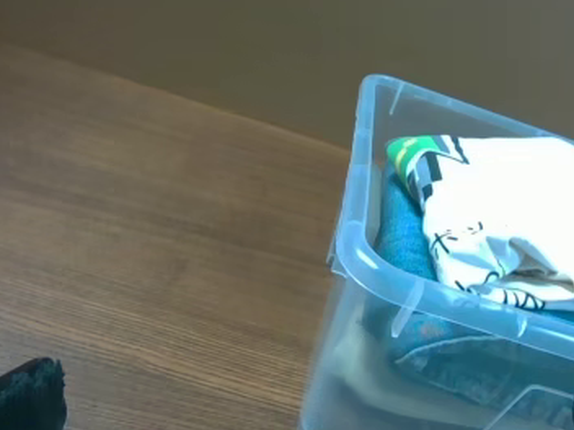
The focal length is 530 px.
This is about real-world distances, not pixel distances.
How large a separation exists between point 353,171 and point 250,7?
360 mm

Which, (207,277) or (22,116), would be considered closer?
(207,277)

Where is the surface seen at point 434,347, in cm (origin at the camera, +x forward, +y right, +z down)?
(21.5, 6.1, 5.4)

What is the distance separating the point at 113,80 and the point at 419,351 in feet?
1.673

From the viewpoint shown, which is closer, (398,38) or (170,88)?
(398,38)

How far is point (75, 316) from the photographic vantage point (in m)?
0.319

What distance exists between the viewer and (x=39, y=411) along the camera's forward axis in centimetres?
9.1

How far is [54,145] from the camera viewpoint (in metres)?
0.469

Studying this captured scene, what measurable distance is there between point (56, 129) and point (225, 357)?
0.291 m

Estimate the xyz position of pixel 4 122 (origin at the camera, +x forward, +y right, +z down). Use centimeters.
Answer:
(47.7, -24.7, -8.1)

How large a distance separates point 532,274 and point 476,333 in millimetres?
52

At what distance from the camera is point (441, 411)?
0.239m

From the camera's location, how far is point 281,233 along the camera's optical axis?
44.6 centimetres

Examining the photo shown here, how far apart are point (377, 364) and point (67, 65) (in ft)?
1.739

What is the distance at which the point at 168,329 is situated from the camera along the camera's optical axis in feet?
1.077

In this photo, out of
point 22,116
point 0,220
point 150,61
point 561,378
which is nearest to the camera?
point 561,378

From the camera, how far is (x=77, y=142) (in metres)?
0.481

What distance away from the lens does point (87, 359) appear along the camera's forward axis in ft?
0.972

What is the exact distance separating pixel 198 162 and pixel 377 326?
0.330m

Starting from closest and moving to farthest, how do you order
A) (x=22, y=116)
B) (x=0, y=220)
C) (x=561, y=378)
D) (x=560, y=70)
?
(x=561, y=378)
(x=0, y=220)
(x=22, y=116)
(x=560, y=70)

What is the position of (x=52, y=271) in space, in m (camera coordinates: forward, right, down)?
(0.345, -0.146, 0.035)

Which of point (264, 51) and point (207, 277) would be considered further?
point (264, 51)

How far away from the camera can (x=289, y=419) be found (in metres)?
0.295
